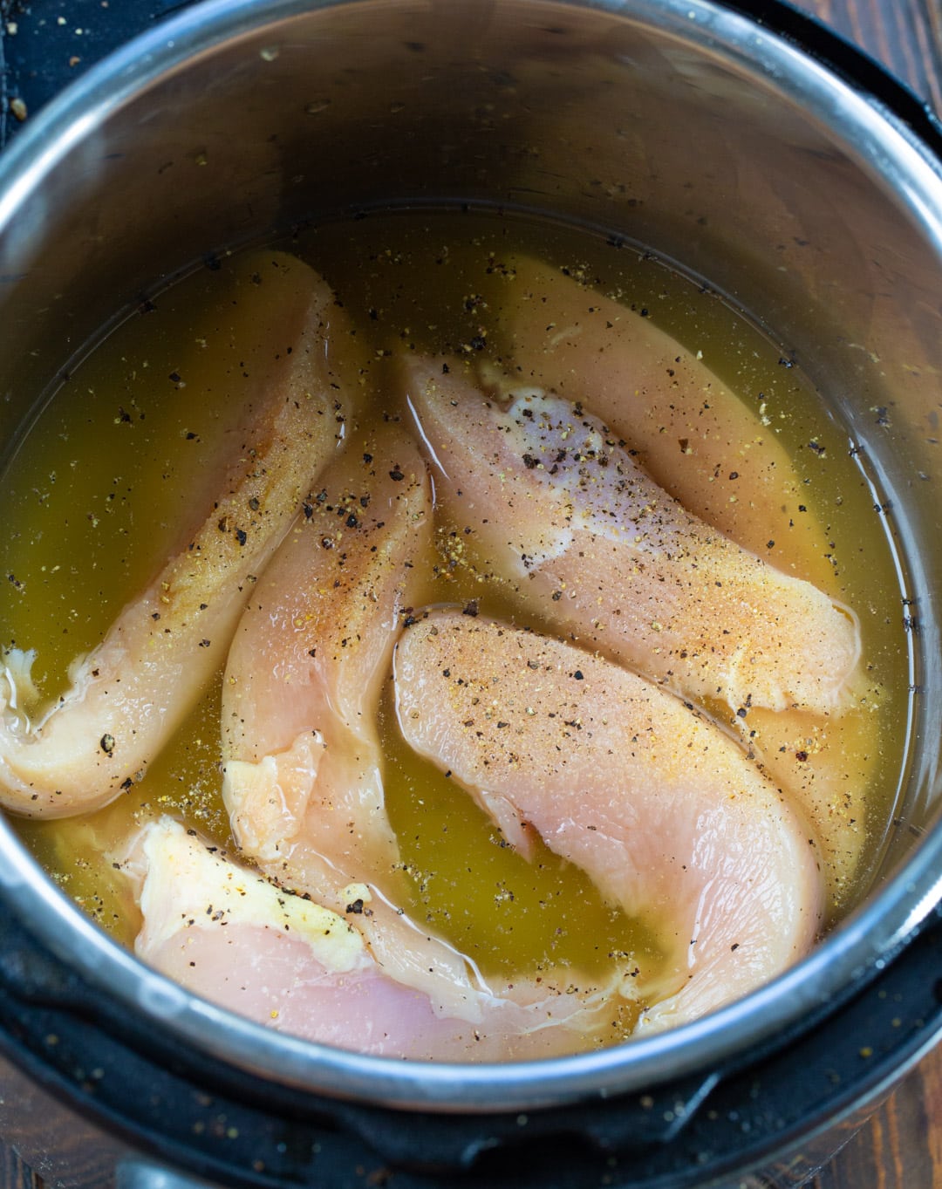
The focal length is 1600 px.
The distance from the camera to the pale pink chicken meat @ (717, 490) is 37 cm.
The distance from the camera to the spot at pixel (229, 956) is 33 cm.
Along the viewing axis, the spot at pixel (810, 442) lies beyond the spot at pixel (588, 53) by 6 cm.
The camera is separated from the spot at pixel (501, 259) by 38 cm.
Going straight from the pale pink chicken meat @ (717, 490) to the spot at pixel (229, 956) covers 15 cm.
